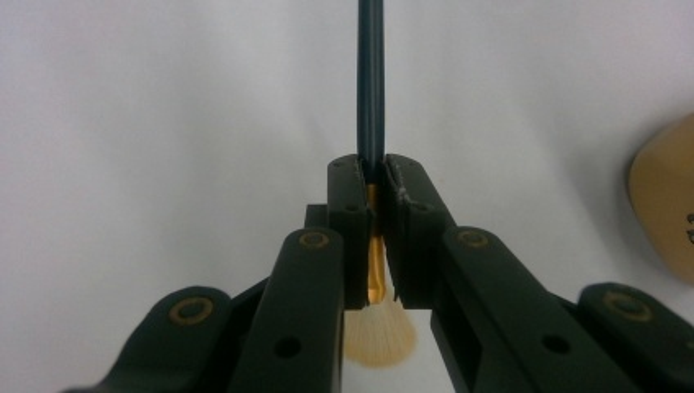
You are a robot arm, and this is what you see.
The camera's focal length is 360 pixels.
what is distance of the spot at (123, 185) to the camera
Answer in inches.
About 6.1 in.
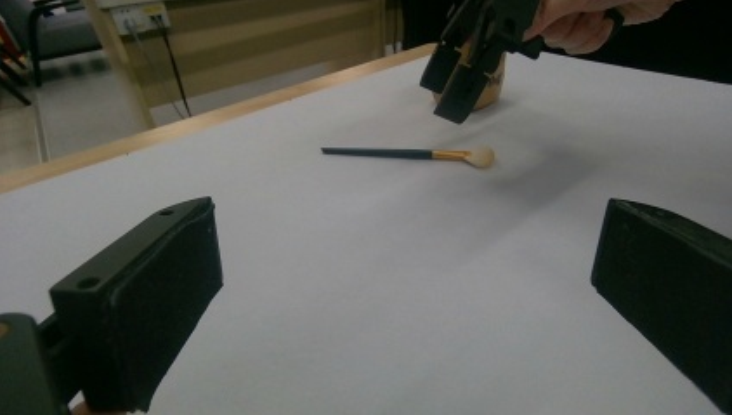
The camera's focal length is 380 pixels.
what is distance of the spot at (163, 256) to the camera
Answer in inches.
About 2.7 in.
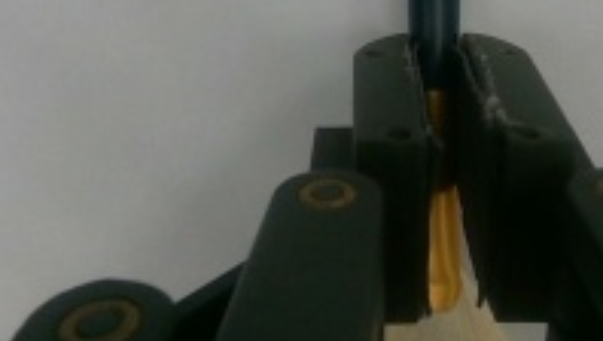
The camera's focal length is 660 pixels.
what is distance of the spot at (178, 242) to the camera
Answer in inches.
About 4.8 in.
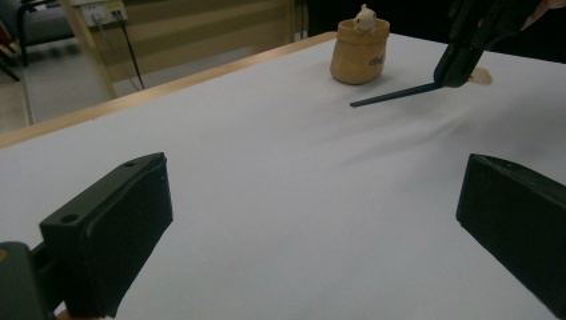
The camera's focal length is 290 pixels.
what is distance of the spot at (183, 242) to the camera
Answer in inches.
About 8.9 in.
